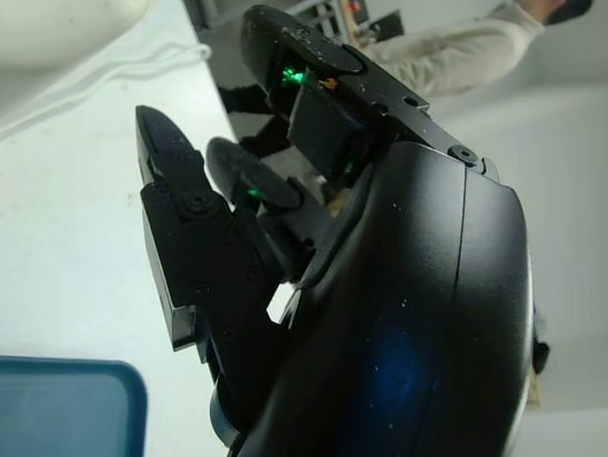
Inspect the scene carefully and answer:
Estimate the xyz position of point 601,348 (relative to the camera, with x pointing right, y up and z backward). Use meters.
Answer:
(2.895, -1.166, -3.475)

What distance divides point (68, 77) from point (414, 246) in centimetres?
31.8

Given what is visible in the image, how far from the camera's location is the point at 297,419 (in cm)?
5.5

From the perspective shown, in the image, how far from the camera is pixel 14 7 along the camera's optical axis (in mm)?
79

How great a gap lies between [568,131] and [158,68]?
3.482 meters

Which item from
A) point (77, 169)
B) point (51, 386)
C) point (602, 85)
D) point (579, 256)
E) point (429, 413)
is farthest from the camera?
point (579, 256)

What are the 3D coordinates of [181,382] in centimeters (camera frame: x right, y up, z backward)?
(-11.1, -14.0, -30.9)

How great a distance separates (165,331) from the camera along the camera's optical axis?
0.304 m

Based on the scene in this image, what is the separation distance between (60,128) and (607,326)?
176.69 inches

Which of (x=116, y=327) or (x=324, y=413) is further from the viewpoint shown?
(x=116, y=327)

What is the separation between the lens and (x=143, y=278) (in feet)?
0.971

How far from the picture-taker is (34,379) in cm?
19.9

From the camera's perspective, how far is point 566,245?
3.272m

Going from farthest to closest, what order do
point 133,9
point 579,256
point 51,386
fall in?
1. point 579,256
2. point 51,386
3. point 133,9

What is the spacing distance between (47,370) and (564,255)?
4034mm

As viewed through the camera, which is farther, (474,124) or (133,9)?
(474,124)

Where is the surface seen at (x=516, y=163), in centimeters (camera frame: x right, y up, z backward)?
(189.3, 57.9, -316.2)

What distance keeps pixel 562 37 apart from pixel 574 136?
2.541 feet

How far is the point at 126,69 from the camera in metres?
0.326

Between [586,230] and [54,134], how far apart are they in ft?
12.949

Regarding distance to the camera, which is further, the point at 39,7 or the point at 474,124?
the point at 474,124

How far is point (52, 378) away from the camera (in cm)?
20.8

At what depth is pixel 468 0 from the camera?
8.841 feet
